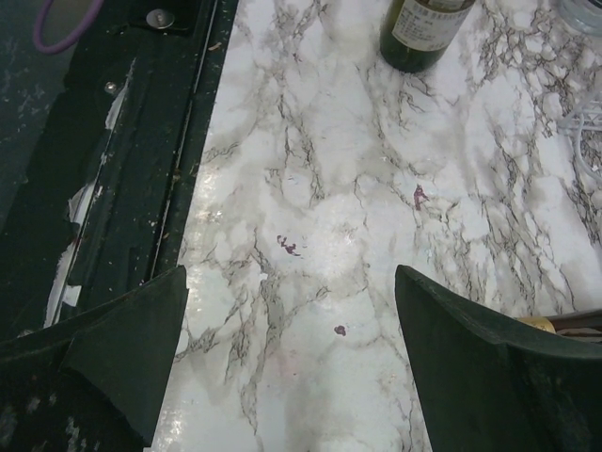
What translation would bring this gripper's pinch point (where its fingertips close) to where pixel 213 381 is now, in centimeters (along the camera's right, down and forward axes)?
(-6.1, 9.5, 12.5)

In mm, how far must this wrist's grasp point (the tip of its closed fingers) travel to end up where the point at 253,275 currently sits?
164

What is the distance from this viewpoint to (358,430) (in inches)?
10.60

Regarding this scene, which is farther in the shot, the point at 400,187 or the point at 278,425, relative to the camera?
the point at 400,187

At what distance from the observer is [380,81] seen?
1.312 ft

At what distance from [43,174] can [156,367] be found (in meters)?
0.29

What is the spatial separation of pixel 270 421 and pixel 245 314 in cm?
8.0

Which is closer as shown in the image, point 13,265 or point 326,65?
point 13,265

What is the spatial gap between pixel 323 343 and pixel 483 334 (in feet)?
0.74

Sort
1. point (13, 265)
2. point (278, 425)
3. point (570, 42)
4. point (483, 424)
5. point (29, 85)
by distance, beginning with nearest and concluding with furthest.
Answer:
point (483, 424), point (278, 425), point (13, 265), point (29, 85), point (570, 42)

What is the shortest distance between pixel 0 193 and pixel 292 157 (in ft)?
0.84

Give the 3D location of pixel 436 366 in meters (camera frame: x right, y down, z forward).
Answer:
(0.037, 0.038, 0.102)

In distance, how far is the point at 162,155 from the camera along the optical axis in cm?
34.5

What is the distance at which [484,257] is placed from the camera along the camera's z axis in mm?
331

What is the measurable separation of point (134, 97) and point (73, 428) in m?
0.36

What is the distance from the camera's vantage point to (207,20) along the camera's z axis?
1.364 feet

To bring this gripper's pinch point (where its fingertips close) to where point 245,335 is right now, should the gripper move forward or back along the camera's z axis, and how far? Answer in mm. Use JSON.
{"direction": "forward", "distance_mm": 140}

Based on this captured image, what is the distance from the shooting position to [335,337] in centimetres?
29.4

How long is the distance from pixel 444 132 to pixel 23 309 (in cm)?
40.8

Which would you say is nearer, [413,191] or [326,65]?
[413,191]

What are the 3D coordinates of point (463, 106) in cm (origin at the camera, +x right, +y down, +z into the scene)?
(17.2, -13.2, 39.6)

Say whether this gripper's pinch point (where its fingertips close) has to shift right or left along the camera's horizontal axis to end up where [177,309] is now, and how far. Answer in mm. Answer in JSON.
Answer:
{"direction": "left", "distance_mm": 42}

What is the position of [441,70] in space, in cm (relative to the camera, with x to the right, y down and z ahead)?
(15.6, -17.9, 41.4)

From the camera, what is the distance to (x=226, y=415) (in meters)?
0.27

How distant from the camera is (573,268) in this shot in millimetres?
334

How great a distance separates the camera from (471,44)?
0.43 meters

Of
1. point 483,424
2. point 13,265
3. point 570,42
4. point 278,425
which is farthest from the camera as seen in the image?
point 570,42
